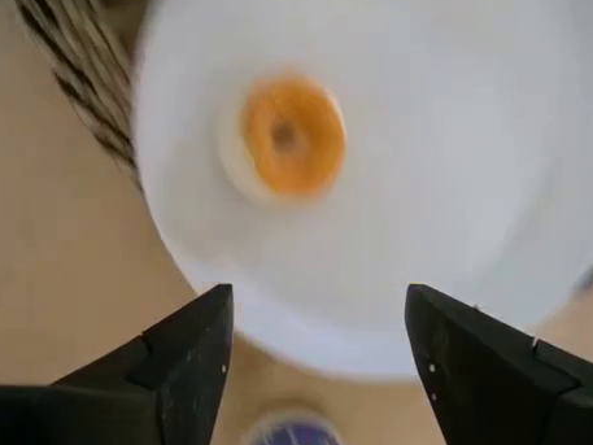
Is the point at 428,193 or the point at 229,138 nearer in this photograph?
the point at 229,138

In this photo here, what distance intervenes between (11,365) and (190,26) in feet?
0.538

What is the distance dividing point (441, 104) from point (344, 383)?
5.31 inches

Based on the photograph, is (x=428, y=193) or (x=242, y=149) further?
(x=428, y=193)

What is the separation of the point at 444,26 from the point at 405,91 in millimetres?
30

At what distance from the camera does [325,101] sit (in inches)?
6.00

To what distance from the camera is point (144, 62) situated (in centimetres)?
14.5

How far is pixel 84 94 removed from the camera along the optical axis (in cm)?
16.1

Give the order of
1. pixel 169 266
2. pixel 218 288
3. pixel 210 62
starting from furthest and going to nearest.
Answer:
pixel 169 266, pixel 210 62, pixel 218 288

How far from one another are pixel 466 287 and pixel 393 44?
111mm

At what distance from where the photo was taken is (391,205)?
0.186 meters

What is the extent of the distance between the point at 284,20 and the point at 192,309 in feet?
0.396

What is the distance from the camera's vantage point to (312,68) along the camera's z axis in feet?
0.547

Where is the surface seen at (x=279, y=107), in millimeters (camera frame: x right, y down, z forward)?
(-6, -41, 150)

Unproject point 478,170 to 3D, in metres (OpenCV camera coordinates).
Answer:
(0.080, -0.023, 0.191)

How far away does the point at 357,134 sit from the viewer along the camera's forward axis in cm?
17.7

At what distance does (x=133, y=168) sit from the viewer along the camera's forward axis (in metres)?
0.170

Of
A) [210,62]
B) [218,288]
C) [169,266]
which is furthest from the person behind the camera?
[169,266]

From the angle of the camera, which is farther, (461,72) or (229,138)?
(461,72)

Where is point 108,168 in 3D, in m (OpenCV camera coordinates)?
(-0.078, -0.023, 0.169)

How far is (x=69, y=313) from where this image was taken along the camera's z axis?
0.178 m

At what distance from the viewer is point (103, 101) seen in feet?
0.535

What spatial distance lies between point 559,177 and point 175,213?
0.555ft
